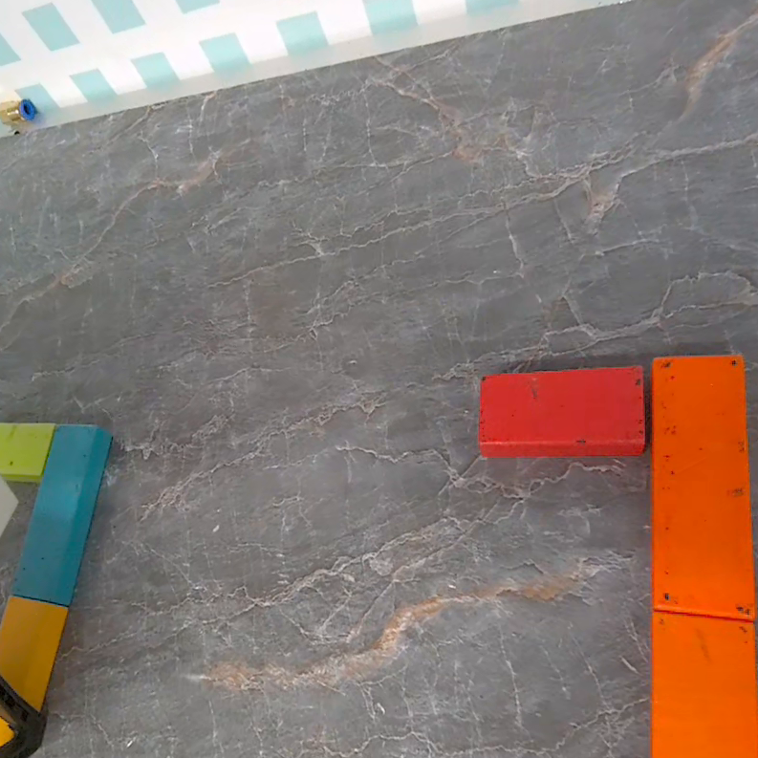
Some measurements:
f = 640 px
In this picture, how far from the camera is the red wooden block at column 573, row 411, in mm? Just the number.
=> 250
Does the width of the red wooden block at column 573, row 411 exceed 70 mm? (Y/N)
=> N
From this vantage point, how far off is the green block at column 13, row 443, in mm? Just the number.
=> 370
